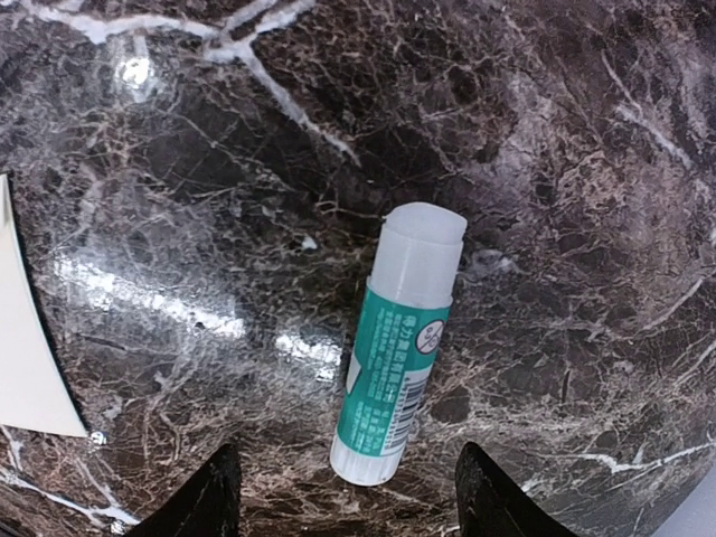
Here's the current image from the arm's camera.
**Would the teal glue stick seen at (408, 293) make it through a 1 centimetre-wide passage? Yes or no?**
no

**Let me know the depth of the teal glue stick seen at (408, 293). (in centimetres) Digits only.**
9.0

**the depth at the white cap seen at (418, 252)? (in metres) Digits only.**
0.089

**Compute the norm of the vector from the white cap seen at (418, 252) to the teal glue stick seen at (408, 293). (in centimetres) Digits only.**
1.0

